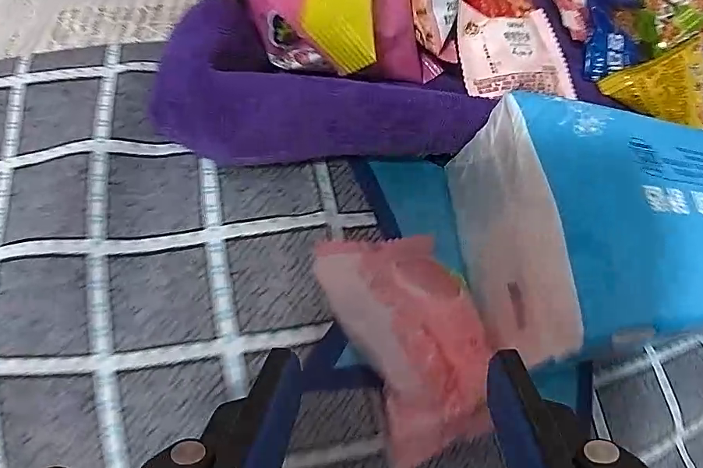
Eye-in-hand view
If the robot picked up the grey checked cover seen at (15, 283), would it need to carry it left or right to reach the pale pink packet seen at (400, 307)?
right

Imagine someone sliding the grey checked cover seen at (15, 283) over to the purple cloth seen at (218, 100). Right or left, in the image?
right

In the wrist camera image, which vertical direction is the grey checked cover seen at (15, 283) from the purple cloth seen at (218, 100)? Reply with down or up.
down

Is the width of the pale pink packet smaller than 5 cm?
yes

